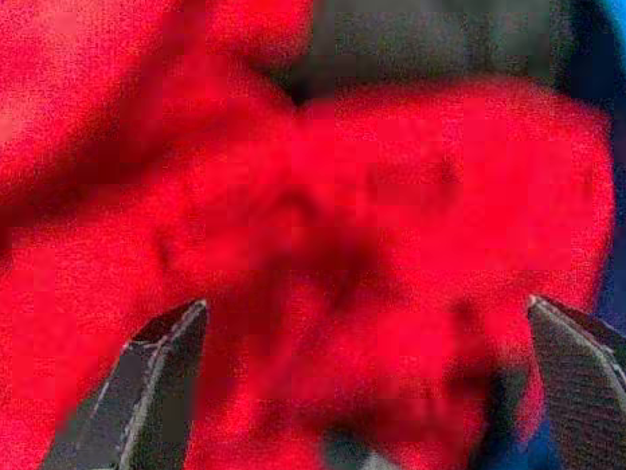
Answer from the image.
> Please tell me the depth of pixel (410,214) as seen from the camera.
From the viewpoint of this photo, pixel (410,214) is 16.7 cm away.
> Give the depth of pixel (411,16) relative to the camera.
Pixel (411,16) sits 15.3 cm from the camera.
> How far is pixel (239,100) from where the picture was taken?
Relative to the camera, pixel (239,100) sits at a depth of 15.8 cm.
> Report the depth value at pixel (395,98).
Along the camera's viewing axis, pixel (395,98) is 16.2 cm out.
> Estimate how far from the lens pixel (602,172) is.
The z-distance from the camera to pixel (602,172) is 15.9 cm.
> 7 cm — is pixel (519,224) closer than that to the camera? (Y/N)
N.
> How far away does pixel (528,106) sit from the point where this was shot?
Seen from the camera, pixel (528,106) lies at a depth of 16.2 cm.
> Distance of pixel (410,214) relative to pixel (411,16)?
The actual distance between pixel (411,16) and pixel (410,214) is close to 5.6 cm.
